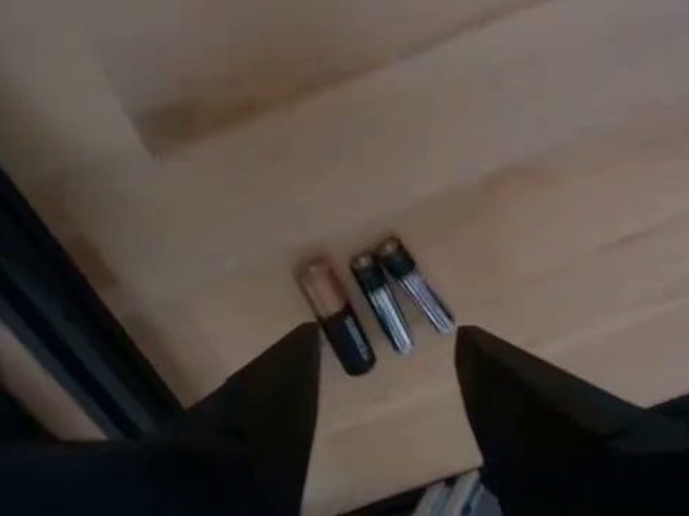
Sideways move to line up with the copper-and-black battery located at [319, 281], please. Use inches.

left by 0.7

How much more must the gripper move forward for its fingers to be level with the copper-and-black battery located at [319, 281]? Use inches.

2.3

